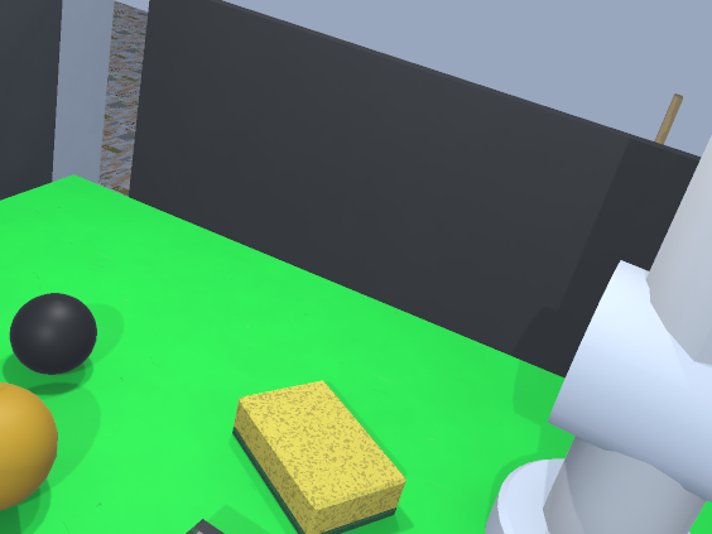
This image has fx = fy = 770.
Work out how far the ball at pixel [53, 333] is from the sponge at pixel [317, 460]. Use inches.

My estimate is 7.7 inches.

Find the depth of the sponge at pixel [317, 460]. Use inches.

Depth: 19.0 inches.

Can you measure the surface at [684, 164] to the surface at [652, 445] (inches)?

Around 15.4 inches, point to point.

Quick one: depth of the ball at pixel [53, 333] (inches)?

Looks like 20.2 inches.

